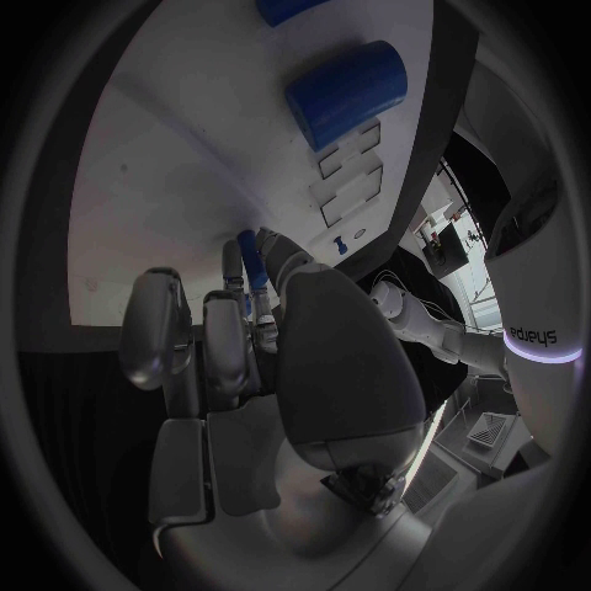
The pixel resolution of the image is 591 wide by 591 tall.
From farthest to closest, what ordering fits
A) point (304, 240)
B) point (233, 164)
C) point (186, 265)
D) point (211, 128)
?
point (304, 240) > point (186, 265) > point (233, 164) > point (211, 128)

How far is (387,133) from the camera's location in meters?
0.105

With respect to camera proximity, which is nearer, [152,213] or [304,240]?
[152,213]

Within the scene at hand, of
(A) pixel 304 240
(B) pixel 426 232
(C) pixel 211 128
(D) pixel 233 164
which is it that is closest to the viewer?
(C) pixel 211 128

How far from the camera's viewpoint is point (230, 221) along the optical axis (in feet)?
0.363

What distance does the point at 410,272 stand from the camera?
1.312 m

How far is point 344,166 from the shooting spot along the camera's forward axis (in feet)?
0.365

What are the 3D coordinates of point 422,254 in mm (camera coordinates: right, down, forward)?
(1416, -351, 1429)

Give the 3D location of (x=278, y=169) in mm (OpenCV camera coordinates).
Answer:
(-8, -72, 106)

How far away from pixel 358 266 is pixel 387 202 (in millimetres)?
288

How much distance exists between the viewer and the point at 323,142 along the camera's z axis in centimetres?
6.7

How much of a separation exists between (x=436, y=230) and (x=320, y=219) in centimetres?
187.8

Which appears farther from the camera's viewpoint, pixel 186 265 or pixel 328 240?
pixel 328 240

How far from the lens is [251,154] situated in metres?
0.088

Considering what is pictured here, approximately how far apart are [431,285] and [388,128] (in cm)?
172.0

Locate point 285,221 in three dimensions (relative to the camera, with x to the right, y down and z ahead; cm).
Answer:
(-0.6, -5.8, 15.8)

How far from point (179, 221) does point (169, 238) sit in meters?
0.014

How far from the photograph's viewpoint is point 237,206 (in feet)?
0.340

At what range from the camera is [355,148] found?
0.100 meters

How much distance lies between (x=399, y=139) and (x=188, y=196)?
7.22 inches

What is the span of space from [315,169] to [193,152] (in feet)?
0.304

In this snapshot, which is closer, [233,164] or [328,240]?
[233,164]

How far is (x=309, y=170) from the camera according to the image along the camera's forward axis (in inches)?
4.68
